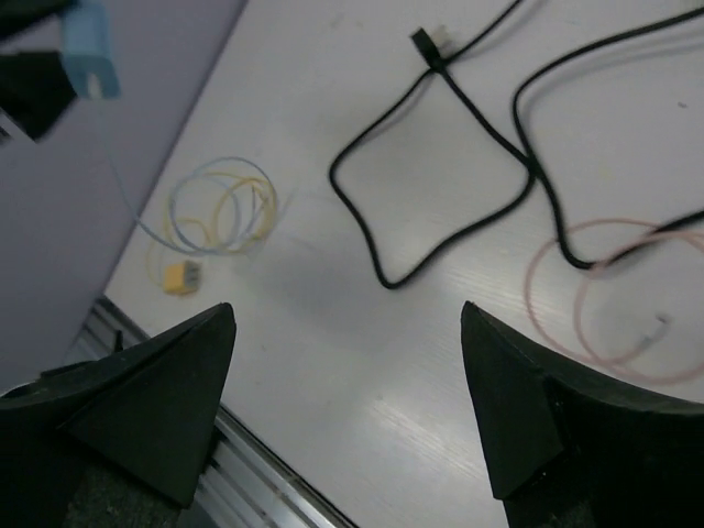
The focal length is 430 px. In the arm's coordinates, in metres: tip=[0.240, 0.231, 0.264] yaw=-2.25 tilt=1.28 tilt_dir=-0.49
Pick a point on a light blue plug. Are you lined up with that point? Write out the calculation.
Light blue plug: pixel (86, 54)
Spot straight below the gripper: (522, 375)
Gap right in the picture ≈ -0.162 m
Gap up in the picture ≈ 0.170 m
Picture right, in the arm's axes = (cos(yaw), sin(yaw)) = (cos(-2.25), sin(-2.25)) = (-0.628, -0.778)
Picture up, in the arm's axes = (-sin(yaw), cos(yaw)) = (0.778, -0.628)
Move = gap right · picture right + gap up · picture up = -0.162 · (-0.628, -0.778) + 0.170 · (0.778, -0.628) = (0.234, 0.019) m
New position = tip + move = (0.240, 0.231) + (0.234, 0.019) = (0.474, 0.250) m
Length of the move = √(0.234² + 0.019²) = 0.235 m
Lined up (within 0.02 m)? 0.235 ≥ 0.02, so no
